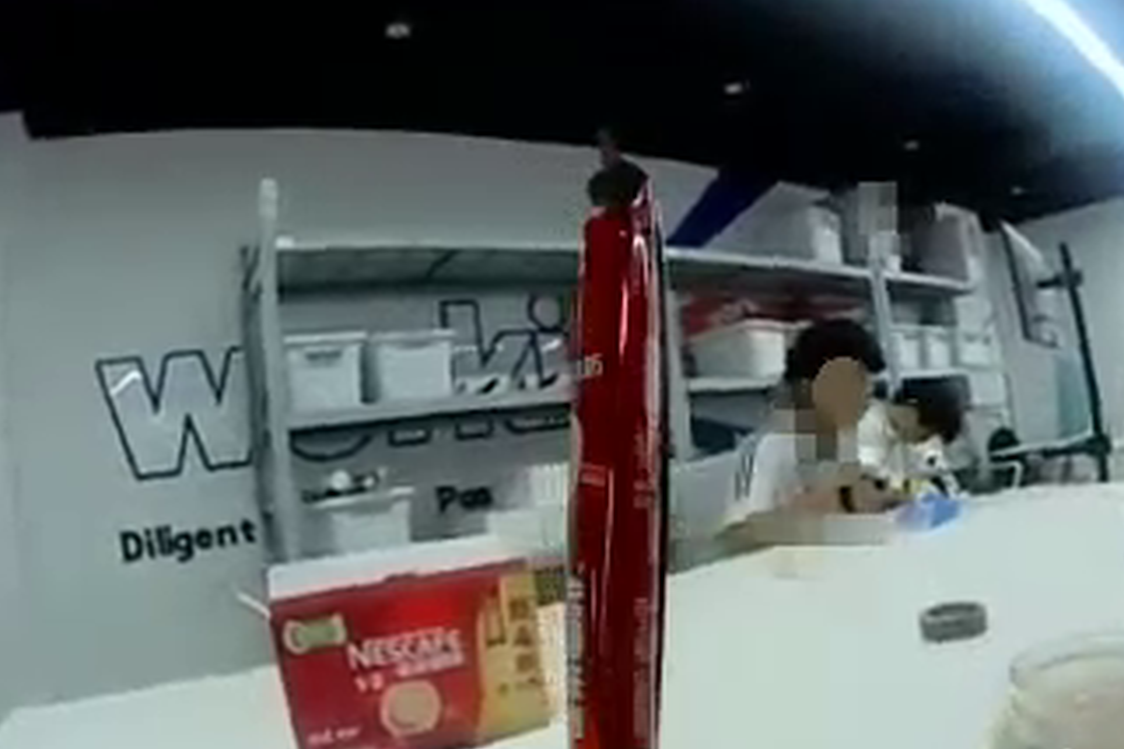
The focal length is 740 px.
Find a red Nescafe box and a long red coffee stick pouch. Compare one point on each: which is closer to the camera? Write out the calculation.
Red Nescafe box: pixel (407, 666), depth: about 61.9 cm
Long red coffee stick pouch: pixel (618, 491), depth: about 10.5 cm
Depths: 10.5 < 61.9
Answer: long red coffee stick pouch
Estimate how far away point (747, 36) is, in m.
2.728
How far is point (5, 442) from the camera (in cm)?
186.8
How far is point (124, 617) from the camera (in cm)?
218.4
